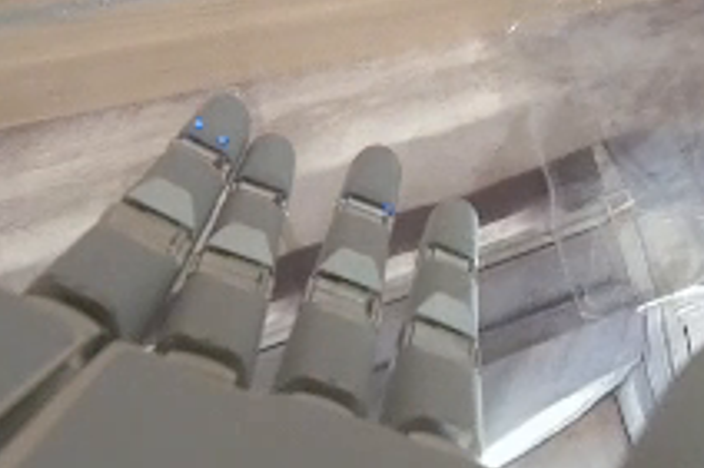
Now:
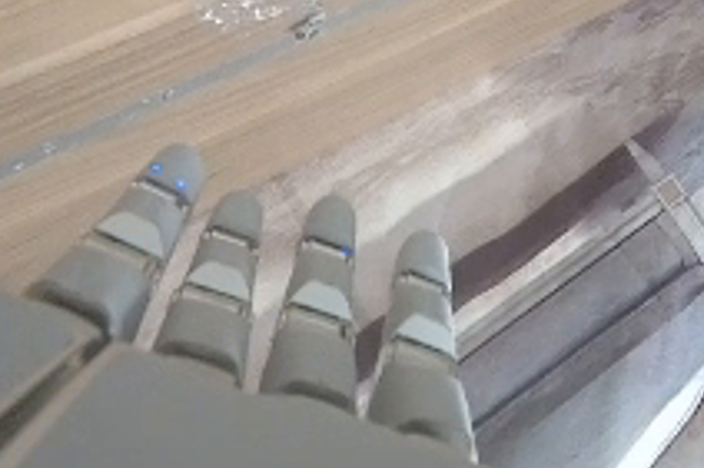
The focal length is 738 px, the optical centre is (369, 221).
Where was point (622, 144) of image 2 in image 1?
[589, 146]
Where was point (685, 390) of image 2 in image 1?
[577, 394]
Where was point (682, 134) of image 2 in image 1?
[651, 153]
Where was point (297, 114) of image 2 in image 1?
[258, 36]
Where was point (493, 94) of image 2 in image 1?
[478, 60]
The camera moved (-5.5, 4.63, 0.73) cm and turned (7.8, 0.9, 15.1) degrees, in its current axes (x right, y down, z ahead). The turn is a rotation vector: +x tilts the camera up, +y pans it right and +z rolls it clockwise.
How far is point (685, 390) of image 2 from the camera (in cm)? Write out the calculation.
In image 1: (577, 394)
Lens distortion: small, but non-square pixels can throw off triangulation
Depth by eye ~ 65.5 cm
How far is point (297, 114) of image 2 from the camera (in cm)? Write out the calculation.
In image 1: (258, 36)
Lens distortion: small, but non-square pixels can throw off triangulation
Depth by eye ~ 52.3 cm
